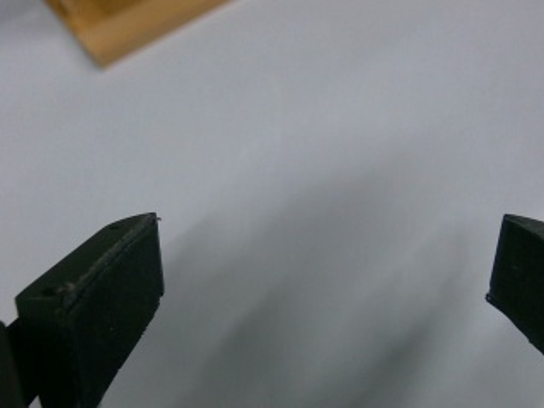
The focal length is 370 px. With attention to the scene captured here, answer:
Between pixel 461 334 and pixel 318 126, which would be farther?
pixel 318 126

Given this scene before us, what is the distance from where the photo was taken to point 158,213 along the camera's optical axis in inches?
5.96

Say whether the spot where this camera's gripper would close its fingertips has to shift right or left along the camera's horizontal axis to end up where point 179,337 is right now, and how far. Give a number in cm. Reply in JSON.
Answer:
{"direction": "left", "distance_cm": 4.8}

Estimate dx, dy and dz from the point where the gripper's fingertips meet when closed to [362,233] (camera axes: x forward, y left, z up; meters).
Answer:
(0.026, -0.018, -0.004)

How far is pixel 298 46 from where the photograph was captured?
18.9cm

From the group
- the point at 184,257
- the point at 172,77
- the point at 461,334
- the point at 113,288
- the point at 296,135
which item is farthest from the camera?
the point at 172,77

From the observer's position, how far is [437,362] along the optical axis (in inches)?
4.57

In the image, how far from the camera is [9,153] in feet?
0.568

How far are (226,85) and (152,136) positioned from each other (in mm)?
43

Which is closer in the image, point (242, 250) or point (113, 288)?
point (113, 288)

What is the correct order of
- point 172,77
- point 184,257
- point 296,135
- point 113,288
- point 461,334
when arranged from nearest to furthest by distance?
point 113,288, point 461,334, point 184,257, point 296,135, point 172,77

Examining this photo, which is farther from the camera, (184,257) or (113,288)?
(184,257)

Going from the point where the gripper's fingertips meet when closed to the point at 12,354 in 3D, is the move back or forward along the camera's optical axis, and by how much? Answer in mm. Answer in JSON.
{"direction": "back", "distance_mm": 56}

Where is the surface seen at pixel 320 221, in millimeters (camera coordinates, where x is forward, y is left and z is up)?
(143, -19, -7)

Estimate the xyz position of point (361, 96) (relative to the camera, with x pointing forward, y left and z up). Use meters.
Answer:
(0.170, -0.042, 0.050)

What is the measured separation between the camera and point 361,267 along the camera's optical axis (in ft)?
0.435

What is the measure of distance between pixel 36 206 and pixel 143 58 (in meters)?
0.090

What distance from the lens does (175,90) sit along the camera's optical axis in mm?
181

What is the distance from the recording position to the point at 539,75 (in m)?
0.166

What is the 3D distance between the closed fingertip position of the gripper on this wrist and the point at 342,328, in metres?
0.037

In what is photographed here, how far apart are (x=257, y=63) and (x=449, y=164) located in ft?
0.340

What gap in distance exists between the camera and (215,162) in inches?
6.30

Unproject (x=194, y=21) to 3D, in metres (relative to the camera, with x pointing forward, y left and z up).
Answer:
(0.204, 0.042, 0.100)

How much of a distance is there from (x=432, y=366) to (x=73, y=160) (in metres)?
0.165

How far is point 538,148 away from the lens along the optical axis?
14.8 centimetres

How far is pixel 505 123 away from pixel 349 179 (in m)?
0.076

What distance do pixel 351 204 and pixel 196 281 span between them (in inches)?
2.58
